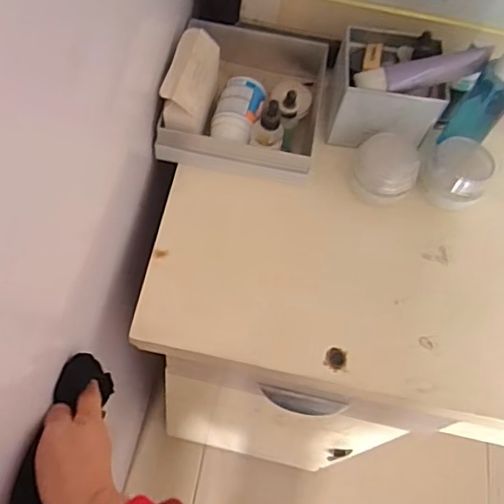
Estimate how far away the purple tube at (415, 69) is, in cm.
57.0
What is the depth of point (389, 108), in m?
0.587
